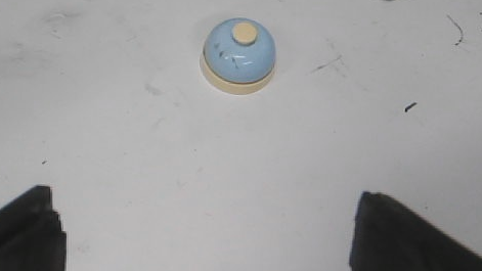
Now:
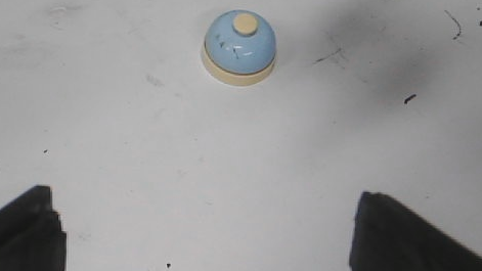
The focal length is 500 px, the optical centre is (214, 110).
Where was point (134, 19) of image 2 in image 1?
[133, 26]
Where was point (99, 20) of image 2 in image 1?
[98, 28]
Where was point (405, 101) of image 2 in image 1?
[406, 109]
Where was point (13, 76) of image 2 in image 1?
[11, 85]
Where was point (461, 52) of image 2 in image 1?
[462, 59]
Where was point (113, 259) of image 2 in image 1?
out of view
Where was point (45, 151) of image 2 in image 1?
[43, 162]
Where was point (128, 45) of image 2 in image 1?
[127, 53]
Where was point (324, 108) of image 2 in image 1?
[324, 117]
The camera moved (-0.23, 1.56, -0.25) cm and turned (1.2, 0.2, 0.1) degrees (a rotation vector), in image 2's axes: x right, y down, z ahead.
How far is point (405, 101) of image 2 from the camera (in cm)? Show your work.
In image 1: (406, 109)
Lens distortion: small
With the camera's turn undone = (406, 109) rotated by (-1.2, -0.2, -0.1) degrees = (404, 119)
Parallax in y = 119 − 101 = 18 px
Pixels from centre = 119 − 110 = 9 px
Depth = (focal length × move down − pixels from centre × move ahead) / parallax = (500 × 1.56 − 9 × (-0.25)) / 18 = (780 − (-2.25)) / 18 = 782.25 / 18 = 43.5 cm
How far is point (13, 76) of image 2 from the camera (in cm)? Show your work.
In image 1: (11, 85)
Lens distortion: small
With the camera's turn undone = (11, 85) rotated by (-1.2, -0.2, -0.1) degrees = (9, 96)
Parallax in y = 96 − 76 = 20 px
Pixels from centre = 96 − 110 = -14 px
Depth = (focal length × move down − pixels from centre × move ahead) / parallax = (500 × 1.56 − (-14) × (-0.25)) / 20 = (780 − 3.5) / 20 = 776.5 / 20 = 38.8 cm
